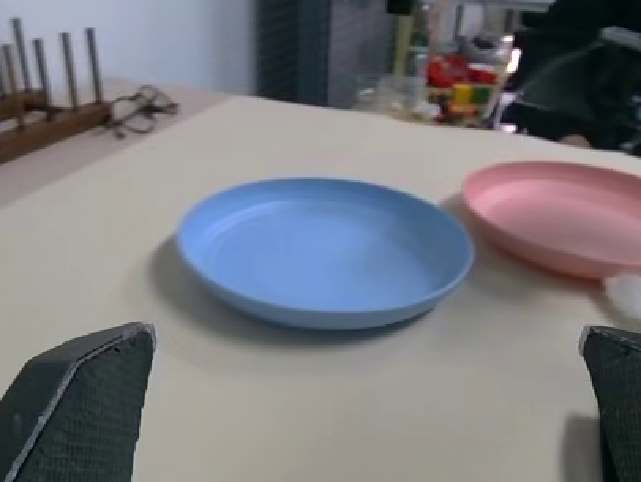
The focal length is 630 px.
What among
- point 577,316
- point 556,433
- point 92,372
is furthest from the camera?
point 577,316

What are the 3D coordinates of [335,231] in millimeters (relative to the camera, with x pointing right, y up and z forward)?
(11, 6, 438)

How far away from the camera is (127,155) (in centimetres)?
58.5

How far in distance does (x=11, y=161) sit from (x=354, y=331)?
1.272 ft

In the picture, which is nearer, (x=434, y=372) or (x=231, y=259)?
(x=434, y=372)

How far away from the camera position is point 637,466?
0.084 metres

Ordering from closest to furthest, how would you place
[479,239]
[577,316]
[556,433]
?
[556,433] < [577,316] < [479,239]

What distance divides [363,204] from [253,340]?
18.0 centimetres

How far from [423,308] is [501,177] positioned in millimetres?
229

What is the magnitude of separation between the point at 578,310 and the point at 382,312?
0.419ft

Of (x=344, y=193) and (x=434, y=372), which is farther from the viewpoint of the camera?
(x=344, y=193)

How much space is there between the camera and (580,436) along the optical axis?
27.2 centimetres

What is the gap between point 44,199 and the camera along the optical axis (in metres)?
0.485

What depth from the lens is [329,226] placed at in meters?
0.445

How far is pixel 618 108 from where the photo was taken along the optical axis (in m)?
0.372

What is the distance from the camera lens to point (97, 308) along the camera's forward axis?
0.346 metres

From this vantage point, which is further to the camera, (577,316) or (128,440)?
(577,316)

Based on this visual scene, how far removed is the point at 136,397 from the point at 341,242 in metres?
0.334

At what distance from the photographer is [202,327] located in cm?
33.5

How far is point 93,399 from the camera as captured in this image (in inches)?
3.05

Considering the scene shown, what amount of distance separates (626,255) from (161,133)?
1.470ft

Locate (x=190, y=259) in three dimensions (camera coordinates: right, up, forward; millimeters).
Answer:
(-73, -11, 353)

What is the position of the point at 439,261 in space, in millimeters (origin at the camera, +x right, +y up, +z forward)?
(75, -14, 397)
